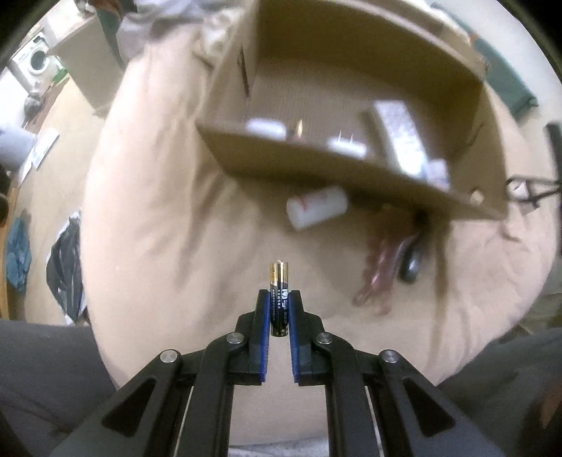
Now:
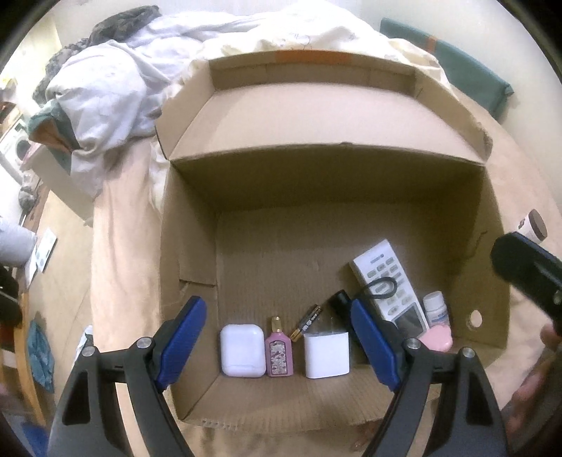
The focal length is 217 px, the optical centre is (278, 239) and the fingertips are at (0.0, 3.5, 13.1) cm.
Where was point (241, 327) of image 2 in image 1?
[266, 123]
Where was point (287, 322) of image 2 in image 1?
[310, 135]
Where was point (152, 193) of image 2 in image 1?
[203, 44]
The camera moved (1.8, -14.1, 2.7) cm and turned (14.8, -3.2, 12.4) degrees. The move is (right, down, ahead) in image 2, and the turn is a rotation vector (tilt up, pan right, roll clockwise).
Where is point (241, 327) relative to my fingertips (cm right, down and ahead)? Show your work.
Match in image 1: (266, 123)
Lens distortion: too large to triangulate
Depth by eye ~ 19.2 cm
Right of the camera ~ -3.6 cm
Down from the camera ~ 8.3 cm
From the fingertips = (right, down, depth) - fingertips = (-3.6, 8.3, 19.2) - (0.0, 3.5, 13.1) = (-3.6, 4.8, 6.1) cm
Between the fingers? no
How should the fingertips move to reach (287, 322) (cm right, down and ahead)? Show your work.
Match in image 1: (310, 135)
Lens distortion: too large to triangulate
Depth by eye ~ 20.4 cm
Right of the camera ~ 0.8 cm
Down from the camera ~ 8.2 cm
From the fingertips = (right, down, depth) - fingertips = (0.8, 8.2, 20.4) - (0.0, 3.5, 13.1) = (0.8, 4.7, 7.3) cm
Between the fingers? no
